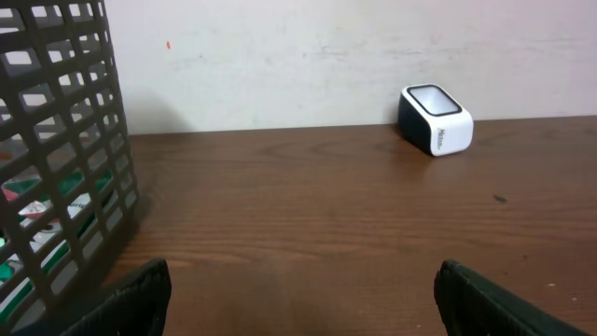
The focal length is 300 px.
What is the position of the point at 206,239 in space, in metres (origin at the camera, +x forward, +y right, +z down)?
(0.345, -0.107, 0.081)

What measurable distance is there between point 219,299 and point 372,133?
0.415 metres

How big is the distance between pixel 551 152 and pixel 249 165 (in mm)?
509

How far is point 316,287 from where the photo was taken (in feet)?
0.941

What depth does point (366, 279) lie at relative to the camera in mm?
294

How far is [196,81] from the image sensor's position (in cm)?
55.5

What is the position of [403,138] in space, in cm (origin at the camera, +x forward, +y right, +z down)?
(56.3, 19.1, -5.5)

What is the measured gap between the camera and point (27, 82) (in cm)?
19.2

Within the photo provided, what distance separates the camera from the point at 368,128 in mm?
603

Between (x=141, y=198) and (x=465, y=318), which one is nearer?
(x=465, y=318)

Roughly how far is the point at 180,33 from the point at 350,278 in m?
0.475

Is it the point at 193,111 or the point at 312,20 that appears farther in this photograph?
the point at 193,111

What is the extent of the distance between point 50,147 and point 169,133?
396mm

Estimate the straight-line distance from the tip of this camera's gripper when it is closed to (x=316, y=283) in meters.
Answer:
0.211

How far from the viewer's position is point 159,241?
34.3cm

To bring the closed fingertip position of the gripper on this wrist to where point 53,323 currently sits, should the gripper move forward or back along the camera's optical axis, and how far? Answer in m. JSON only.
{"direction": "back", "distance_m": 0.036}

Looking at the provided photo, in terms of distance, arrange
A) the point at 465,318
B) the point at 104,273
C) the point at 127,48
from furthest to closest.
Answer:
the point at 127,48, the point at 104,273, the point at 465,318

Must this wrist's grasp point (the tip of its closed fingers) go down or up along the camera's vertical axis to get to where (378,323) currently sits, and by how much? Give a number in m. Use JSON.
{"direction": "down", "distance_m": 0.098}

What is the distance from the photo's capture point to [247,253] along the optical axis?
32.6cm

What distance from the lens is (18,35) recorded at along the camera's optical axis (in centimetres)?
18.3

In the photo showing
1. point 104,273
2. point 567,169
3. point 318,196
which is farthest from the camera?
point 567,169

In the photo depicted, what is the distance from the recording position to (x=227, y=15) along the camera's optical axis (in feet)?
1.649

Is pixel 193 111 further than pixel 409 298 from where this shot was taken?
Yes

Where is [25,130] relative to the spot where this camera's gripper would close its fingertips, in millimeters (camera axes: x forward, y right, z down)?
(97, -176, -58)

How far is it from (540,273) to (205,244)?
0.347 m

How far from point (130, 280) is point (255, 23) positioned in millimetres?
513

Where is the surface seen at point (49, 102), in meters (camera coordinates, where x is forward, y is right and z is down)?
(0.215, -0.180, -0.047)
